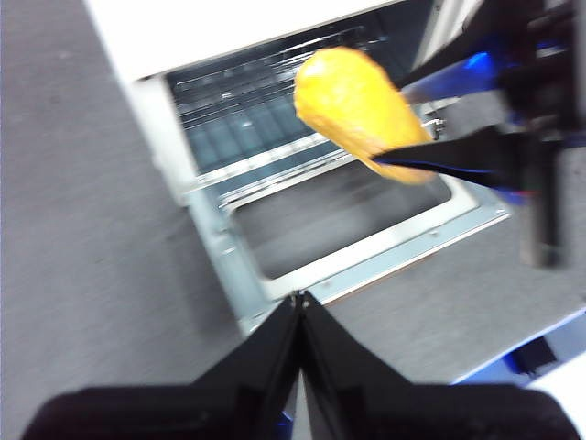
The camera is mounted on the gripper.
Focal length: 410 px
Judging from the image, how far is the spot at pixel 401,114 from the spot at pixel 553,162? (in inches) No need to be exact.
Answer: about 4 inches
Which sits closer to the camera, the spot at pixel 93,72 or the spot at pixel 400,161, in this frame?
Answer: the spot at pixel 400,161
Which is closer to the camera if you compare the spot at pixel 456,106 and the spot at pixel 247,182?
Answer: the spot at pixel 247,182
